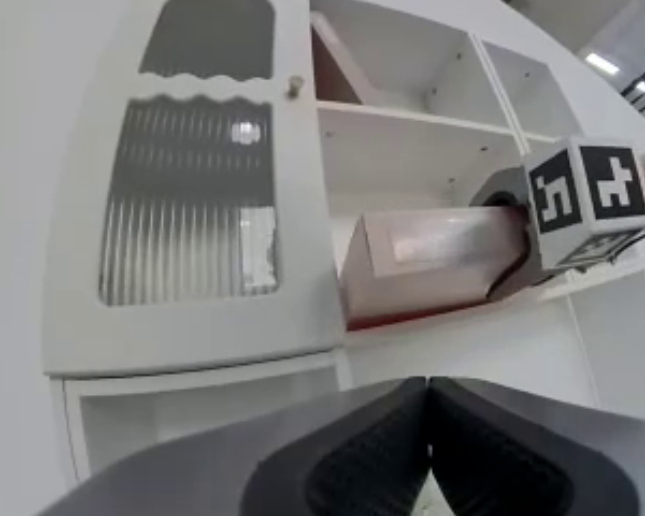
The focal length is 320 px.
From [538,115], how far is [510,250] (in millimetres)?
676

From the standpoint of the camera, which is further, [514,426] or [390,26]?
[390,26]

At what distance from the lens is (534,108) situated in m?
0.684

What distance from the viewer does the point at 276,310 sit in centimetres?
32.4

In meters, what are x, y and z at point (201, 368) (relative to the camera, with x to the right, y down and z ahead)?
(-0.113, 0.100, 0.303)

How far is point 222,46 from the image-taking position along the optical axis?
406 mm

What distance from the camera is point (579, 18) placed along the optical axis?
2.858 metres

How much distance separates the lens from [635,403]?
1.616 ft

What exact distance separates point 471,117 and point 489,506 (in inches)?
27.59

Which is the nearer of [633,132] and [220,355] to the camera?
[220,355]

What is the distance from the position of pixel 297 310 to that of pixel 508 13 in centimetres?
175.4

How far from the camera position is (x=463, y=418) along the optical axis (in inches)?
3.36

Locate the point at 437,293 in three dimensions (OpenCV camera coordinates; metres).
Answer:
(0.107, 0.036, 0.297)

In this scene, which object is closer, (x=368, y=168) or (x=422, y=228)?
(x=422, y=228)

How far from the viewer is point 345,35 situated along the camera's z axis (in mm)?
592

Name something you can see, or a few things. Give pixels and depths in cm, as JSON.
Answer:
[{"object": "pink pack", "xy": [424, 261], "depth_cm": 26.0}]

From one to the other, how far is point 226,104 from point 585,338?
0.897m

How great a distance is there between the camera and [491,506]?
2.90 inches
